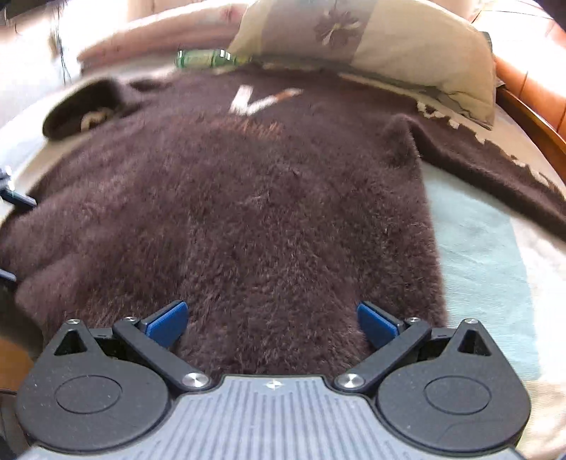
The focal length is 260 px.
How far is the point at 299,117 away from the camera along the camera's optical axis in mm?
285

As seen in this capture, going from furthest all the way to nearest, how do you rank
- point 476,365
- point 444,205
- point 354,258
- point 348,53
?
point 348,53 → point 444,205 → point 354,258 → point 476,365

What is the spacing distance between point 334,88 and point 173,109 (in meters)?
0.25

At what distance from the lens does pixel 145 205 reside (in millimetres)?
196

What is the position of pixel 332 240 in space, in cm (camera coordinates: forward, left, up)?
(17.2, -3.9, 0.1)

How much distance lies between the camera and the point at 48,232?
18.2 centimetres

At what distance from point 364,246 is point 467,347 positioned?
106 mm

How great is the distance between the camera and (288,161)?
22.6 centimetres

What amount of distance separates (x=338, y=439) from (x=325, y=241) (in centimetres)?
14.3

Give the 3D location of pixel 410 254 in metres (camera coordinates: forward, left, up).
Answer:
(0.157, -0.089, -0.008)

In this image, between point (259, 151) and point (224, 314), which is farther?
point (259, 151)

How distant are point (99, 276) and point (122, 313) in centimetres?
3.8

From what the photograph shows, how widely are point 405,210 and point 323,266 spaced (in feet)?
0.27

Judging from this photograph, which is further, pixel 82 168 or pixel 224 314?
pixel 82 168

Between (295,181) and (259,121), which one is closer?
(295,181)

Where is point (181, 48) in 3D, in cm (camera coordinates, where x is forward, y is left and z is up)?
(77.0, 35.6, 74.4)

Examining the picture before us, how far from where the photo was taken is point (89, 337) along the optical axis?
6.9 centimetres

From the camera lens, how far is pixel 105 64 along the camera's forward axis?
0.89 metres

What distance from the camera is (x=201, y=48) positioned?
757 mm

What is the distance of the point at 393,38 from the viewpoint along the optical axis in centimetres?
38.4

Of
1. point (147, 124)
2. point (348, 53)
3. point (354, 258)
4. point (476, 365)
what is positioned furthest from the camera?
point (348, 53)

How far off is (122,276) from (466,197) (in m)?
0.31

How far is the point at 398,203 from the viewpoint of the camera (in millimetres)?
188
